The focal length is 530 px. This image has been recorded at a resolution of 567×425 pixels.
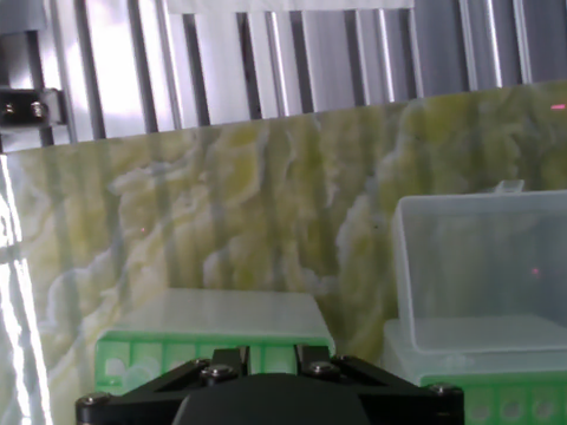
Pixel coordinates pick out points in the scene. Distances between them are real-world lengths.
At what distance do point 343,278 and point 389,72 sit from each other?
15.9 centimetres

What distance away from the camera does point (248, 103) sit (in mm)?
404

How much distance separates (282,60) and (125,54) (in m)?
0.119

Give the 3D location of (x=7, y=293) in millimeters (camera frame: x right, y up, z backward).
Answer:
(-212, -62, -412)

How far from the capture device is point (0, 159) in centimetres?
40.6

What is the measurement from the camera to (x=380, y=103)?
1.318 ft

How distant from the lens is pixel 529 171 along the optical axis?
40.2cm

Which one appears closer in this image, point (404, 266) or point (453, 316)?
point (404, 266)

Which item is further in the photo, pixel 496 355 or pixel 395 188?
pixel 395 188

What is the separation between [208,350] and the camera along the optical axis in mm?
252

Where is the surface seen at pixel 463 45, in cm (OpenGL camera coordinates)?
(13.5, 12.5, -40.0)

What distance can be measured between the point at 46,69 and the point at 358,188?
0.830 ft

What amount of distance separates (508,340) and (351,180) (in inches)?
6.14

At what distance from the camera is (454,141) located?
40.1cm

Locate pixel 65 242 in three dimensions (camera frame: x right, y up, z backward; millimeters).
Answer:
(-167, -23, -409)

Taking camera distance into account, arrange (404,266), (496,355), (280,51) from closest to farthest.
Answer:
(496,355) → (404,266) → (280,51)

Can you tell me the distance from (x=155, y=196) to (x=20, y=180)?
0.103 meters

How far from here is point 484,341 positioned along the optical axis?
1.027 ft

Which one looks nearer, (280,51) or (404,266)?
(404,266)

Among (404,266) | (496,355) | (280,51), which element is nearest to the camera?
(496,355)

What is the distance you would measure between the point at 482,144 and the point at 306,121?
13.3 cm

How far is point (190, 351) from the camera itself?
10.09 inches

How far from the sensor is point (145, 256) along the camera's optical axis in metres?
0.409
